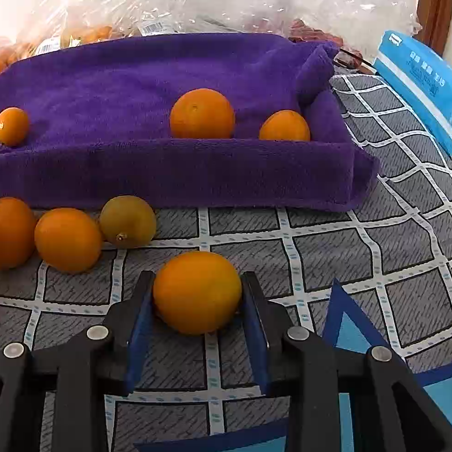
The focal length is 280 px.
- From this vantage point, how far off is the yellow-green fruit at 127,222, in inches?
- roughly 5.1 inches
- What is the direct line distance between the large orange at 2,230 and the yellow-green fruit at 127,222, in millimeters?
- roughly 67 millimeters
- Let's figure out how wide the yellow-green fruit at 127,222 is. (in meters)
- roughly 0.027 meters
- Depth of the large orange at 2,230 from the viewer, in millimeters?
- roughly 118 millimeters
